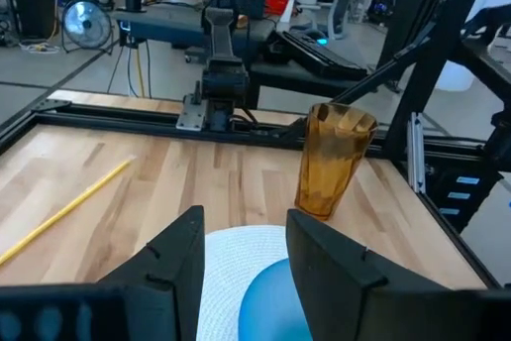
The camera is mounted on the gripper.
> Quick one: in the hand's frame, is the yellow straw at [18, 247] up or down from the tool line, and how far? Tell me briefly.
Looks like 16.6 centimetres down.
> How far is the cup at [320, 171] from the end of the gripper fingers? Answer in a sentence.
That's about 35.7 centimetres.
> Along the approach axis only, how far from the fingertips to the yellow straw at [18, 247]? Tell me briefly.
22.6 centimetres.
> To center the gripper on the yellow straw at [18, 247], go left or right? Tell me briefly.
Confirmed: left.
